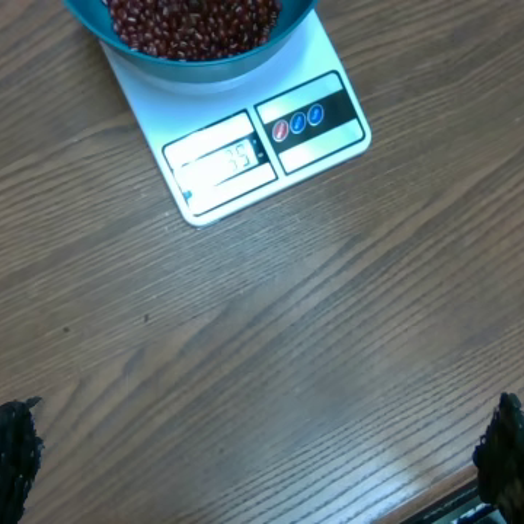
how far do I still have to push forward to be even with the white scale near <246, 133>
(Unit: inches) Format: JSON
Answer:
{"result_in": 10.9}
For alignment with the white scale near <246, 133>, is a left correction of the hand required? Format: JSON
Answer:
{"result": true}
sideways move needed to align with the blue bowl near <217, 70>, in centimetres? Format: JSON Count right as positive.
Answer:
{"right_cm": -3.1}
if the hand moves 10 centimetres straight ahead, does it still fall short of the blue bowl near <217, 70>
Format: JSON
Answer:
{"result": true}
